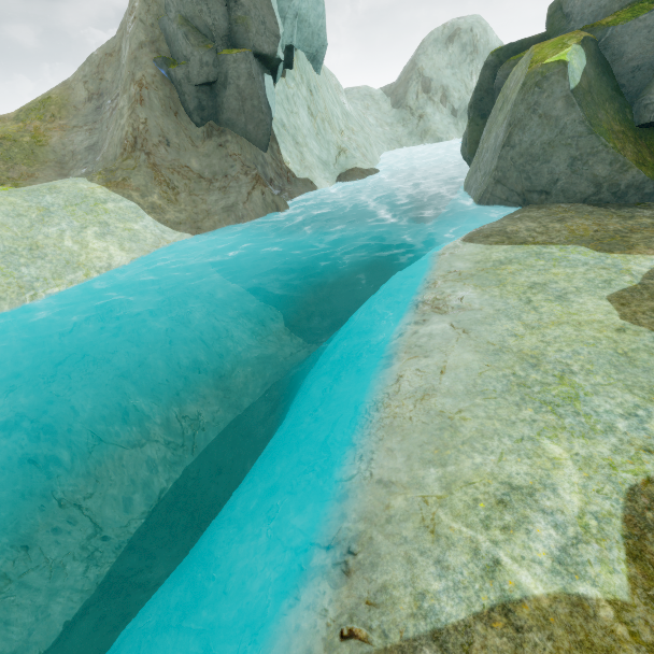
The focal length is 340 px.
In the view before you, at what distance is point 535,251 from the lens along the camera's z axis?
10.1m

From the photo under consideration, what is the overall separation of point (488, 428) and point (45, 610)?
1191 centimetres

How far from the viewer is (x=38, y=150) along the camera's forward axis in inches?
853

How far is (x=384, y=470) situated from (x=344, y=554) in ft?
3.85

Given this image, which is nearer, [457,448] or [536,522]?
[536,522]

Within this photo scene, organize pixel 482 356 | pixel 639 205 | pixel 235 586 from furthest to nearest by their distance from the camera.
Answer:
pixel 639 205 > pixel 482 356 > pixel 235 586

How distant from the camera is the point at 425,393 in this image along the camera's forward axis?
5.91m

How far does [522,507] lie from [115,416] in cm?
1246

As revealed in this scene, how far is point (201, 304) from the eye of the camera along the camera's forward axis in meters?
15.3

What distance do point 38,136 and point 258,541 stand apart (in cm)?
2963

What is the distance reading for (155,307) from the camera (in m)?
14.1

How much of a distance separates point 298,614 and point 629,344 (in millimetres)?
6762

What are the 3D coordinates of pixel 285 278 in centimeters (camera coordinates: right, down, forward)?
(-241, -284, 1983)

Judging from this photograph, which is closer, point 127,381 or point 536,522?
point 536,522

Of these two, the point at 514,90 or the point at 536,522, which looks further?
the point at 514,90

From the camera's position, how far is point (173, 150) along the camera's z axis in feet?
65.8

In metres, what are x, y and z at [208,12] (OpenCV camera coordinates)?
(-6.43, -17.02, 18.22)

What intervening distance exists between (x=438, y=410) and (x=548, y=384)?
6.03 feet

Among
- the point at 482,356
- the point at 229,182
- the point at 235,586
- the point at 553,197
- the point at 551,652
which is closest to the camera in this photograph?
the point at 551,652

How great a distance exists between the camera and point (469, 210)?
1668cm

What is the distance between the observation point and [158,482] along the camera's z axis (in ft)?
40.5

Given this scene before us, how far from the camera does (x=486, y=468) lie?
4459mm

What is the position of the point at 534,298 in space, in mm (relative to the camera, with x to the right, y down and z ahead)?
(4707, -655, 7868)
